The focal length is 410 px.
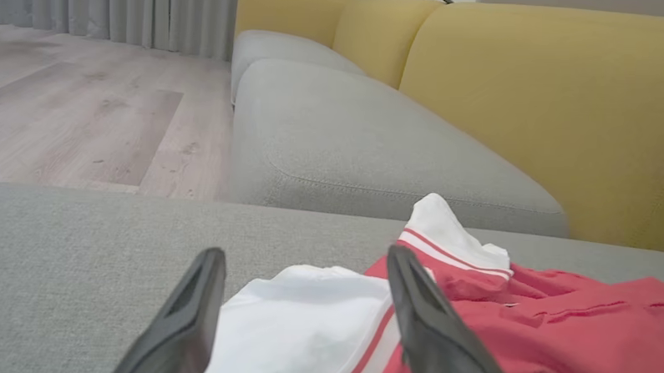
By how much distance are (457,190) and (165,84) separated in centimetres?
204.6

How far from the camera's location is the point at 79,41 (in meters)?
2.880

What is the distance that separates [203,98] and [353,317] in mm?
2157

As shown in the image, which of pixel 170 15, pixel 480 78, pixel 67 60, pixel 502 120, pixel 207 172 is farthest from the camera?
pixel 170 15

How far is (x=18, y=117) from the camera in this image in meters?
1.401

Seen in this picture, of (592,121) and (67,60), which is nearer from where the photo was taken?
(592,121)

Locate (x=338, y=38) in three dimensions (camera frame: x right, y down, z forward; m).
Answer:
(0.039, -0.890, 2.579)

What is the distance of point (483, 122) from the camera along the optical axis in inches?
43.40

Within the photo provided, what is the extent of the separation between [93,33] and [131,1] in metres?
0.393

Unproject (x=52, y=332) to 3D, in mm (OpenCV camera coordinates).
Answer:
(-143, 75, 192)

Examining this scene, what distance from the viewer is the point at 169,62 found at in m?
2.863

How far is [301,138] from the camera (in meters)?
0.689

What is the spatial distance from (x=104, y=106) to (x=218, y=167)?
0.712m

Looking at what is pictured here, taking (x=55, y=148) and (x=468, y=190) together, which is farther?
(x=55, y=148)

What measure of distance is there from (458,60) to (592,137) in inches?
22.50

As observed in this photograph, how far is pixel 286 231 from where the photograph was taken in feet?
1.135

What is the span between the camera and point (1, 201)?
1.016 ft

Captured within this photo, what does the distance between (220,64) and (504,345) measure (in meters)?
3.233

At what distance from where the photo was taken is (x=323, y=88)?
1080mm

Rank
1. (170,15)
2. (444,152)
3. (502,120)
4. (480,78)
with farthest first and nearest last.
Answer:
(170,15), (480,78), (502,120), (444,152)

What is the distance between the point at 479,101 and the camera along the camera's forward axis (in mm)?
1129

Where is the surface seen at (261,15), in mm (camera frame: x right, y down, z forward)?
(-458, -1114, 2754)

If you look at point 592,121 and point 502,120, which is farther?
point 502,120
